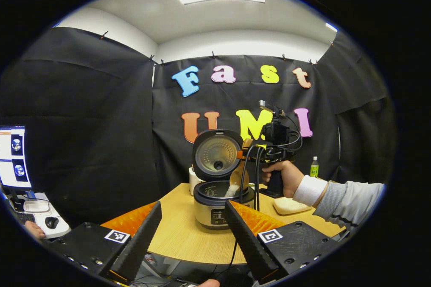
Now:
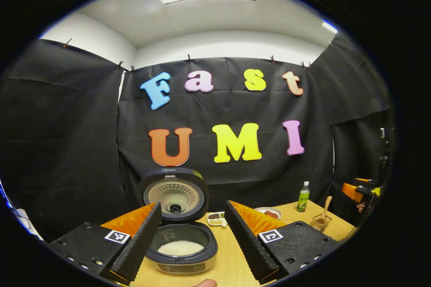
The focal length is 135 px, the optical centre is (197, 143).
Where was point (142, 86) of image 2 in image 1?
[173, 77]
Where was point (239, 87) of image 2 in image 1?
[257, 79]
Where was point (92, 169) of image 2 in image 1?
[130, 146]
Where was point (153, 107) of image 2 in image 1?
[184, 94]
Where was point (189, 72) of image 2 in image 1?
[214, 66]
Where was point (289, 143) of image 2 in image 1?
[299, 127]
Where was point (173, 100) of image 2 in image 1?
[202, 89]
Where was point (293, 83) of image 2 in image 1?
[302, 78]
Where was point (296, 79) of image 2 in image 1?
[304, 74]
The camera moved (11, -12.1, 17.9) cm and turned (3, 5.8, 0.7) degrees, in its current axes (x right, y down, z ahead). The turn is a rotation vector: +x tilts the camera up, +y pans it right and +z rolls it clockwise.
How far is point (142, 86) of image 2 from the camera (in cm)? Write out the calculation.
Match in image 1: (173, 77)
Lens distortion: too large to triangulate
Depth by eye ~ 102.7 cm
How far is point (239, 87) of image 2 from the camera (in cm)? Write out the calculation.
Match in image 1: (257, 79)
Lens distortion: too large to triangulate
Depth by eye ~ 98.1 cm
